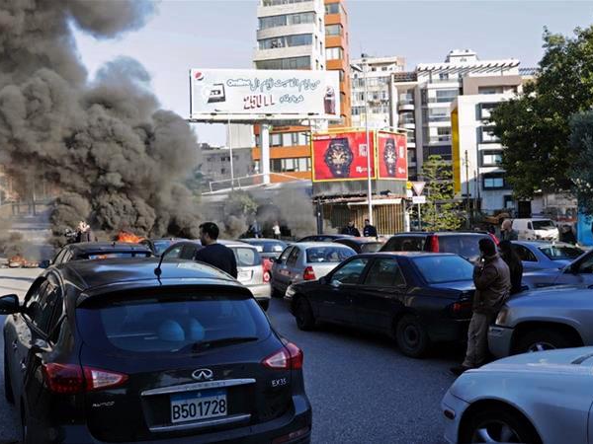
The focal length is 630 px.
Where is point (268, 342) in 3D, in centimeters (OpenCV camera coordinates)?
(-17, 74, 391)

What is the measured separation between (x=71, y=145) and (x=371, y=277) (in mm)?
27921

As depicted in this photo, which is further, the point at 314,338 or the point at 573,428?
the point at 314,338

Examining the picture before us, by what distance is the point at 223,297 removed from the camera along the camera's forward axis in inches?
159

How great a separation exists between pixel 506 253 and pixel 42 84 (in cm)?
2974

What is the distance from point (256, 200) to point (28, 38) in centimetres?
1786

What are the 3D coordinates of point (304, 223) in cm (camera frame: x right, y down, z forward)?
(56, 10, 4191)

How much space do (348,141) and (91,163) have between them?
1781 centimetres

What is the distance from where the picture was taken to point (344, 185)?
144ft

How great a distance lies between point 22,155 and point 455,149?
1877 inches

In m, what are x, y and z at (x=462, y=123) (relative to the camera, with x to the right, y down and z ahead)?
(18.08, -10.74, 68.88)

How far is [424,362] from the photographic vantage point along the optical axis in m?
7.76

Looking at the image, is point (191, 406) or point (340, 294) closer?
point (191, 406)

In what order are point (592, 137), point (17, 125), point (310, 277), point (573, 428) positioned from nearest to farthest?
point (573, 428) < point (310, 277) < point (592, 137) < point (17, 125)

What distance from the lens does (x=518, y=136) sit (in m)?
31.6

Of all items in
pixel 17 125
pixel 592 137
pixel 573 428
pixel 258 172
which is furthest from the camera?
pixel 258 172

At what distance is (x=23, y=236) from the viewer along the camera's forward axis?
30.9 meters

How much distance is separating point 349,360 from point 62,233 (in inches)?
993

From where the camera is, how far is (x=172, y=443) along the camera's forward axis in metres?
3.39

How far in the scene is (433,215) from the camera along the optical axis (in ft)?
118

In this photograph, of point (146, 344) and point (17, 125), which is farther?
point (17, 125)

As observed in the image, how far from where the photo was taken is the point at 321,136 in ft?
145

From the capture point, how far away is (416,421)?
5448 millimetres
